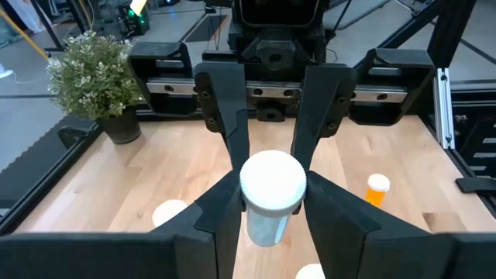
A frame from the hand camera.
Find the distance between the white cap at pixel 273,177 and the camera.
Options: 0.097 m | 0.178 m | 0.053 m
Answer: 0.097 m
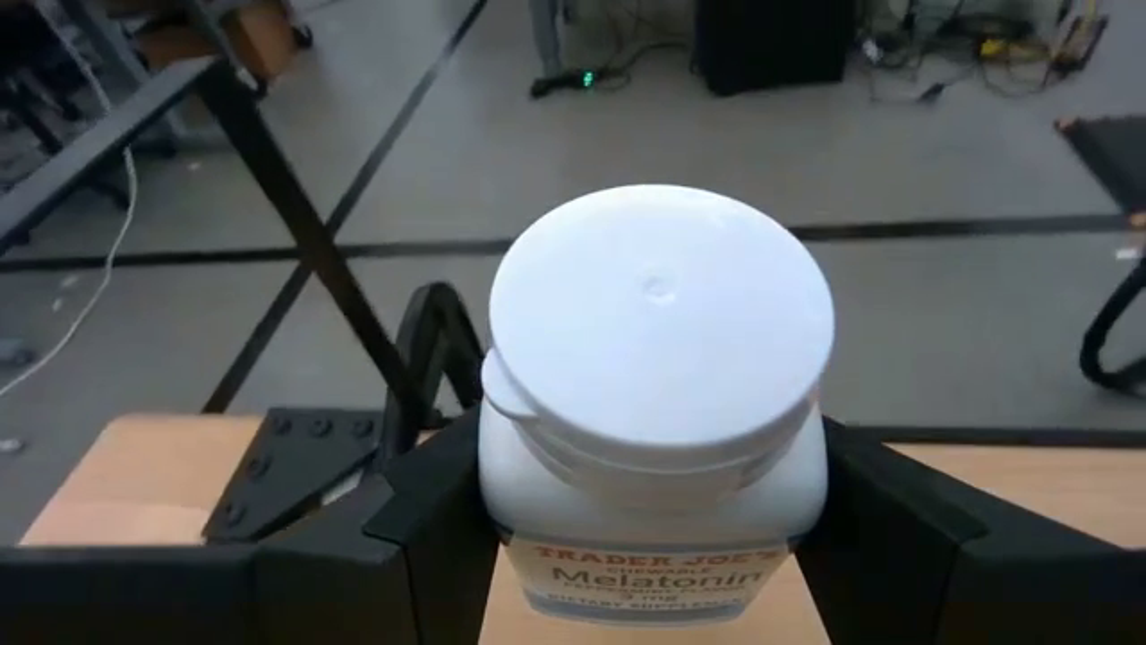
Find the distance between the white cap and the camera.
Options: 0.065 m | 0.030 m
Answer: 0.065 m
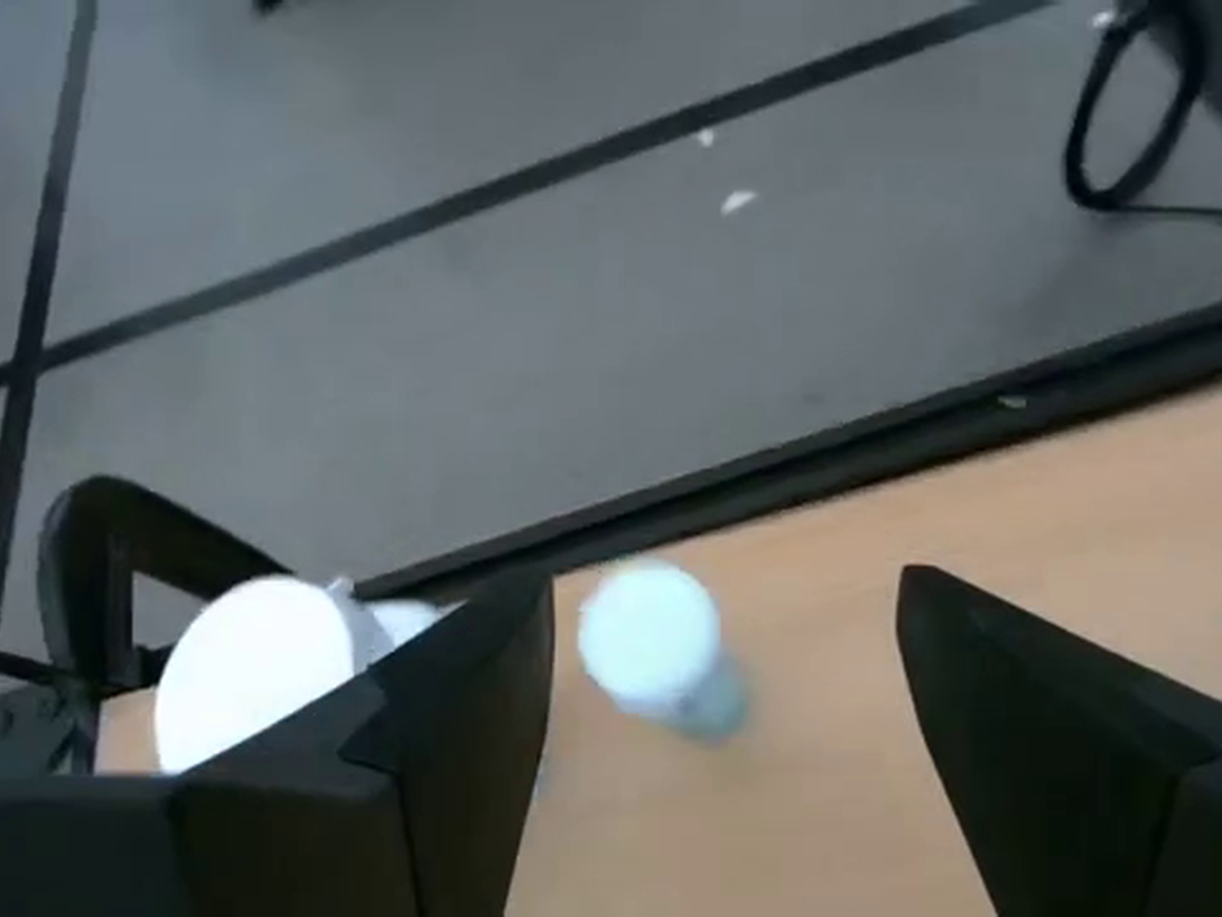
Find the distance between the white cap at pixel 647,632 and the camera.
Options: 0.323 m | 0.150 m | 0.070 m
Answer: 0.150 m
